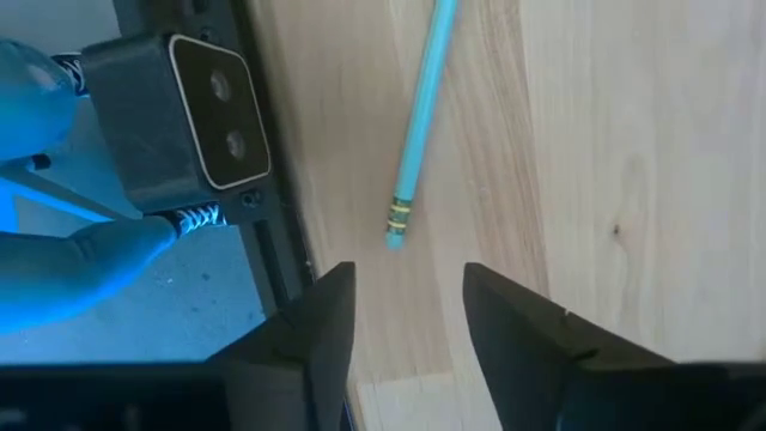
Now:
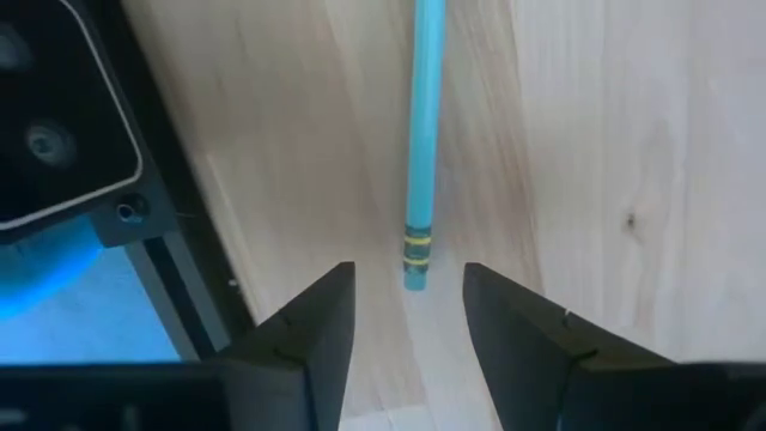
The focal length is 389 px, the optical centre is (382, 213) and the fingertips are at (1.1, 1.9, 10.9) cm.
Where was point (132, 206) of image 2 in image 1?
[252, 195]
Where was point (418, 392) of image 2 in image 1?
[445, 359]
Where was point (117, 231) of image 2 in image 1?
[238, 213]
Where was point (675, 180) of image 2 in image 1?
[650, 201]
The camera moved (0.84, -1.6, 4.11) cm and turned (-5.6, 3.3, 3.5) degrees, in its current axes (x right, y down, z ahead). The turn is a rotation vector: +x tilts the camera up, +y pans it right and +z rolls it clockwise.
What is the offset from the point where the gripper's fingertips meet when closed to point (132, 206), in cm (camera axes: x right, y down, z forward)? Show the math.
In image 1: (252, 195)
Lens distortion: small
With the camera's turn undone = (252, 195) rotated by (5.6, -3.3, -3.5) degrees = (223, 165)
Shift in x = 223 - 132 = 91 px
Pixels from centre = 223 - 382 = -159 px
Depth = (focal length * move right - pixels from centre * move ahead) / shift = (389 * 0.84 - (-159) * 4.11) / 91 = (326.76 - (-653.49)) / 91 = 980.25 / 91 = 10.8 cm
Right of the camera = (x - centre x) * depth / focal length = (132 - 382) * 10.8 / 389 = -6.9 cm
Down from the camera = (y - centre y) * depth / focal length = (206 - 213) * 10.8 / 389 = -0.2 cm
From the fingertips = (right, down, depth) - fingertips = (-6.9, -0.2, 10.8) - (1.1, 1.9, 10.9) = (-8.0, -2.1, -0.1) cm
Is that point where the fingertips would close? no
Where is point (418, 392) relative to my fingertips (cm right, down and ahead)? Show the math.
In image 1: (445, 359)
Lens distortion: small
With the camera's turn undone = (445, 359) rotated by (5.6, -3.3, -3.5) degrees = (428, 313)
Shift in y = 313 - 392 = -79 px
Pixels from centre = 313 - 213 = 100 px
Depth = (focal length * move down - pixels from centre * move ahead) / shift = (389 * (-1.6) - 100 * 4.11) / (-79) = (-622.4 - 411) / (-79) = -1033.4 / (-79) = 13.1 cm
Right of the camera = (x - centre x) * depth / focal length = (418 - 382) * 13.1 / 389 = 1.2 cm
Down from the camera = (y - centre y) * depth / focal length = (392 - 213) * 13.1 / 389 = 6.0 cm
From the fingertips = (right, down, depth) - fingertips = (1.2, 6.0, 13.1) - (1.1, 1.9, 10.9) = (0.1, 4.1, 2.2) cm
Is that point where the fingertips would close? no
